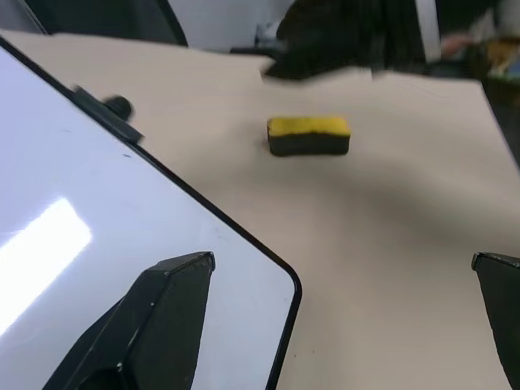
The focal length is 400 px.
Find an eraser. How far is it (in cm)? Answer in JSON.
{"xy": [309, 136], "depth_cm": 32.6}
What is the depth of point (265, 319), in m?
0.193
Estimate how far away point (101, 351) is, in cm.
6.0
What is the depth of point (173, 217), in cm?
18.8
